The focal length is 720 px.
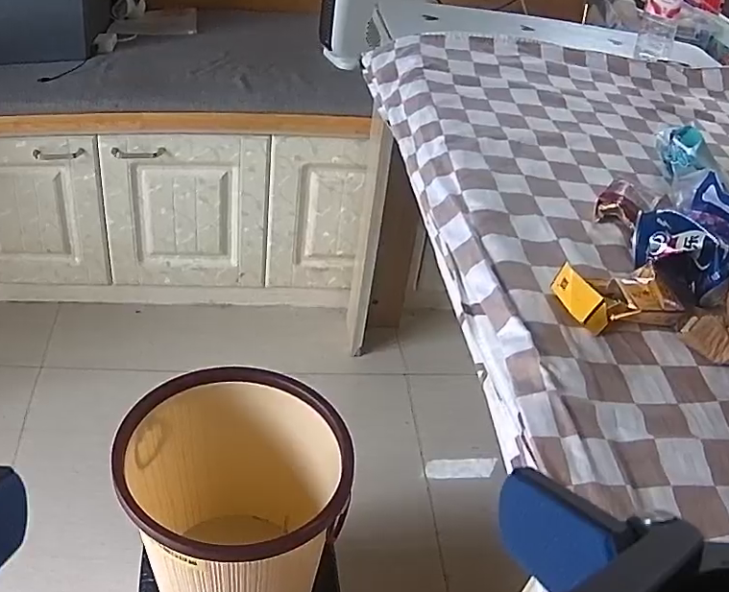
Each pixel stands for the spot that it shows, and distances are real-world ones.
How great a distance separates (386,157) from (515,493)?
1.176 m

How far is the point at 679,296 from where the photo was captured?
1.817 feet

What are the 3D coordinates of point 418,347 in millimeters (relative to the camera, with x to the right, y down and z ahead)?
(121, 115, 1598)

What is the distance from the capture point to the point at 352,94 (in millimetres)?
1377

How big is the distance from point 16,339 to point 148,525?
1021 mm

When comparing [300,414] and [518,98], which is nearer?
[300,414]

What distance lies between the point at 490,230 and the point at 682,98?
1.919 feet

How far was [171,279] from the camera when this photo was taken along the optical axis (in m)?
1.553

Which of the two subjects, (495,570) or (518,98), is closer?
(518,98)

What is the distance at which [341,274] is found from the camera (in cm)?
160.4

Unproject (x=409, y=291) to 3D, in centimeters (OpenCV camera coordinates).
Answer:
(10.3, -1.1, 163.5)

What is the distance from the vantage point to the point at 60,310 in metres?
1.539

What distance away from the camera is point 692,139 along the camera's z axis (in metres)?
0.739

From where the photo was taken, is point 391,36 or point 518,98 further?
point 391,36

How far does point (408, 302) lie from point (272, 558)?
1089 millimetres

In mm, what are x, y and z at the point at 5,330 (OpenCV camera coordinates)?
(-803, 77, 1469)

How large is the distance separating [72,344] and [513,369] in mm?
1219

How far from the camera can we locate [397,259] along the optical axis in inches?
59.01

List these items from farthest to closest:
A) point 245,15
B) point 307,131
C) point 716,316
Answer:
point 245,15
point 307,131
point 716,316

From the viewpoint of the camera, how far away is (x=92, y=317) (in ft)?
5.046

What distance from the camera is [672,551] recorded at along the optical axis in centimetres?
8.9

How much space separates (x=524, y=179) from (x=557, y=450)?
1.184 feet

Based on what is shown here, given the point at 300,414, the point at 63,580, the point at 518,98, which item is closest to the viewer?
the point at 300,414
